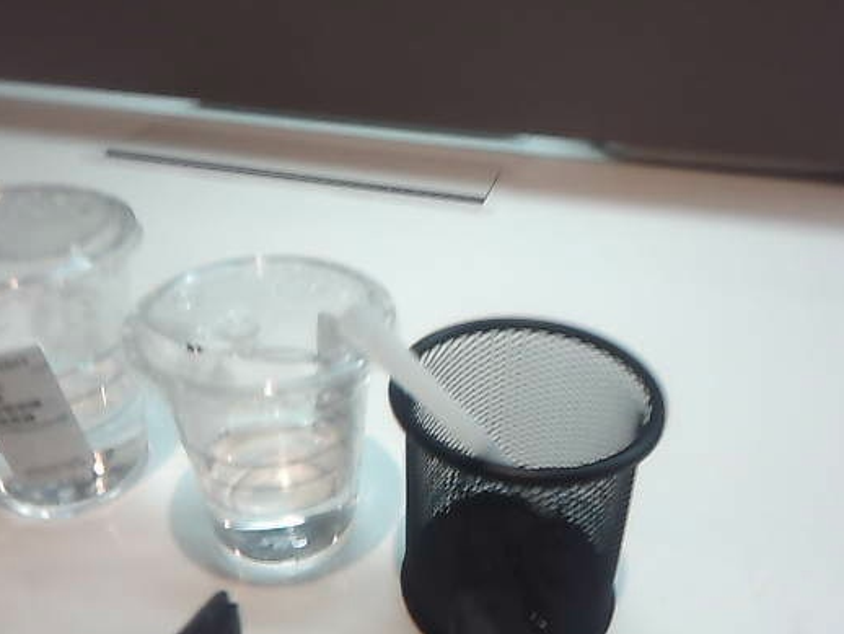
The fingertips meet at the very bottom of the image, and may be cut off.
[INFO] the labelled lidded cup at (20,354) along-axis offset from the jaw tips: 16 centimeters
[INFO] lateral correction for the labelled lidded cup at (20,354): left by 14 centimeters
